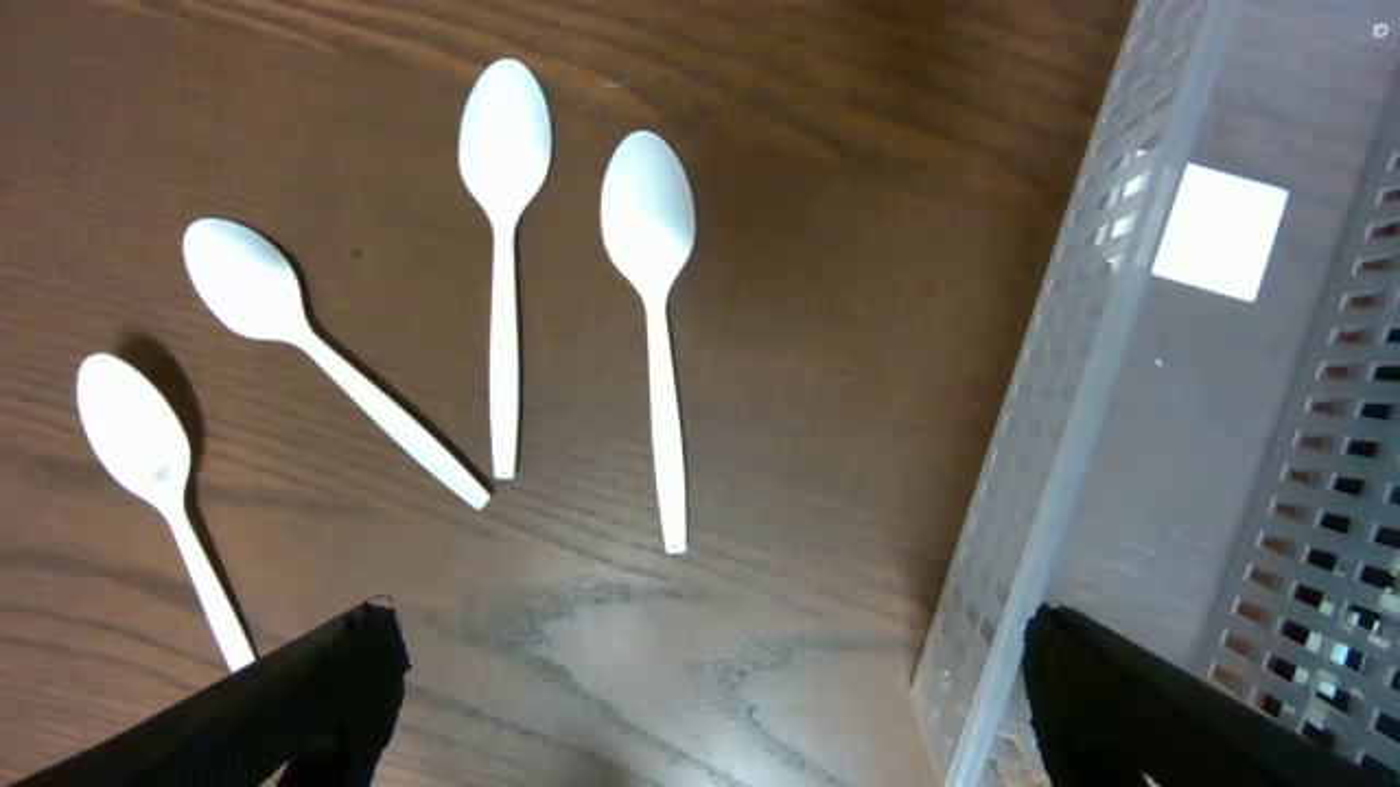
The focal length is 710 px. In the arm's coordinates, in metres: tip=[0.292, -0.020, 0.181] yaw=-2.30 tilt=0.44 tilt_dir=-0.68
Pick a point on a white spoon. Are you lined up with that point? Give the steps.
White spoon: at (134, 427)
Spot straight below the gripper: (713, 471)
Gap right in the image ≈ -0.234 m
Gap up in the image ≈ 0.015 m
Image right, in the arm's axes = (cos(yaw), sin(yaw)) = (cos(-2.30), sin(-2.30)) = (-0.666, -0.746)
Image up, in the arm's axes = (-sin(yaw), cos(yaw)) = (0.746, -0.666)
Move = gap right × image right + gap up × image up = -0.234 × (-0.666, -0.746) + 0.015 × (0.746, -0.666) = (0.167, 0.165) m
Goal = tip + move = (0.292, -0.020) + (0.167, 0.165) = (0.459, 0.145) m
Length of the move = √(0.167² + 0.165²) = 0.235 m
Lined up (within 0.02 m)? 0.235 ≥ 0.02, so no
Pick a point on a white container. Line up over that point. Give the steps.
White container: at (1184, 510)
Spot straight below the gripper: (713, 471)
Gap right in the image ≈ 0.188 m
Gap up in the image ≈ -0.012 m
Image right, in the arm's axes = (cos(yaw), sin(yaw)) = (cos(-2.30), sin(-2.30)) = (-0.666, -0.746)
Image up, in the arm's axes = (-sin(yaw), cos(yaw)) = (0.746, -0.666)
Move = gap right × image right + gap up × image up = 0.188 × (-0.666, -0.746) + (-0.012) × (0.746, -0.666) = (-0.134, -0.132) m
Goal = tip + move = (0.292, -0.020) + (-0.134, -0.132) = (0.158, -0.152) m
Length of the move = √((-0.134)² + (-0.132)²) = 0.188 m
Already lined up (within 0.02 m)? 0.188 ≥ 0.02, so no
